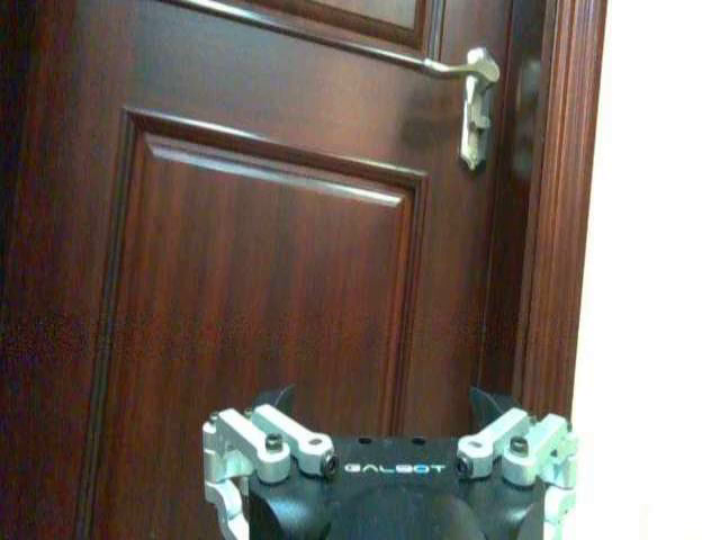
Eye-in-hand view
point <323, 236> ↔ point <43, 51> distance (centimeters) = 41.4
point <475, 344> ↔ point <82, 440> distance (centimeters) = 57.4
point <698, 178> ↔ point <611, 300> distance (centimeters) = 19.5
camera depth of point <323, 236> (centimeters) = 55.0
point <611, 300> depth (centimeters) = 50.9
